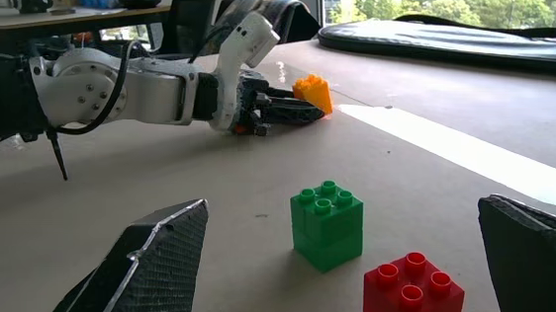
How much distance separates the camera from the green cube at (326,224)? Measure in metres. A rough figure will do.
0.22 m.
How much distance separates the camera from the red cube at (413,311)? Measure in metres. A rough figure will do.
0.16 m.
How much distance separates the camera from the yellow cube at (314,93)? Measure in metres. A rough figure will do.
0.43 m.
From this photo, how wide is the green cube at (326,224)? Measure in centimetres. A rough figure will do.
4 cm.
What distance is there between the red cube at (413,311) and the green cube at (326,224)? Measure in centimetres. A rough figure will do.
7 cm.
